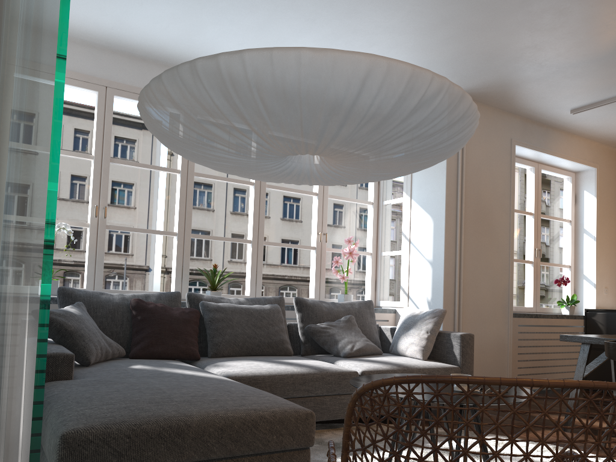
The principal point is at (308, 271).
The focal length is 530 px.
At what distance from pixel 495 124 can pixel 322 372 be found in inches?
128

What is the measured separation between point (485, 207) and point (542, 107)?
1.11 metres

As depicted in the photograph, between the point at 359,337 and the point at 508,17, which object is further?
the point at 359,337

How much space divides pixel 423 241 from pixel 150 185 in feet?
180

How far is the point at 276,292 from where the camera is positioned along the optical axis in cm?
5389

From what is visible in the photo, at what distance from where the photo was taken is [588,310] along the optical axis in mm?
5795

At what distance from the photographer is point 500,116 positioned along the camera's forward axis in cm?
522

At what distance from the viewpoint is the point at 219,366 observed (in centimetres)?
330

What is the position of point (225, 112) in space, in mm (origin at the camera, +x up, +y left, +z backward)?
(560, 293, -1882)

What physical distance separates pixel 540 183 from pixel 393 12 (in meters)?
3.19

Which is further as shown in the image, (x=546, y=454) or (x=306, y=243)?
(x=306, y=243)

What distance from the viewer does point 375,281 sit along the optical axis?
5.55m

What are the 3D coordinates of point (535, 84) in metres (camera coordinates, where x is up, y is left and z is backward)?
(1.61, -1.96, -4.58)

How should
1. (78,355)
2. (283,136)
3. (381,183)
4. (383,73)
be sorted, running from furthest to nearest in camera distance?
1. (381,183)
2. (78,355)
3. (283,136)
4. (383,73)

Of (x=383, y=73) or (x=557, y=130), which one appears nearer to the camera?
(x=383, y=73)

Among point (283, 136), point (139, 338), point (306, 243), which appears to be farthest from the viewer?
point (306, 243)

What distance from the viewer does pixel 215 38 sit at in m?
3.98

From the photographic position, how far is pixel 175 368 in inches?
118

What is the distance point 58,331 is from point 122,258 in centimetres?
5557

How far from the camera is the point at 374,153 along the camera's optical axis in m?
2.15

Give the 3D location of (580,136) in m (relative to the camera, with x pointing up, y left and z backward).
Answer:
(1.49, -3.02, -5.90)

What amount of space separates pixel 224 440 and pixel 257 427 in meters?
0.14

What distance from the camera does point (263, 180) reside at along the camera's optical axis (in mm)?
2706
